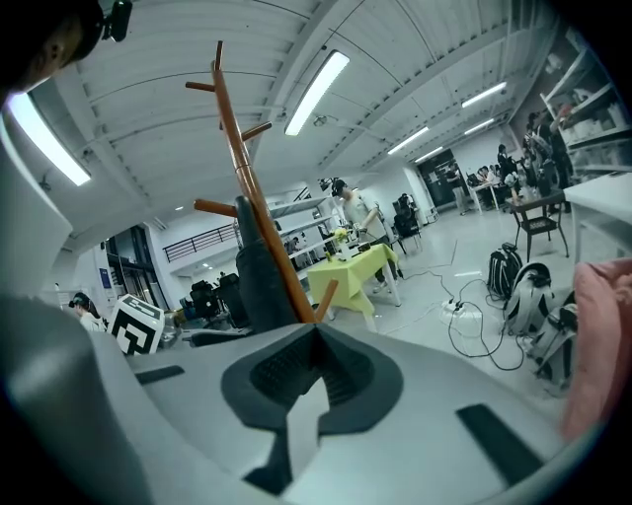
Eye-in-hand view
> How far from the camera would you say the umbrella at (259, 276) is?
about 0.6 ft
> Verify: the surface at (350, 324) has smaller depth from the camera than the surface at (267, 153). Yes or no?
yes
> From the surface at (243, 152), how far is the umbrella at (259, 276)?
about 0.7 ft
> i need the depth for the surface at (224, 176)
about 7.6 ft
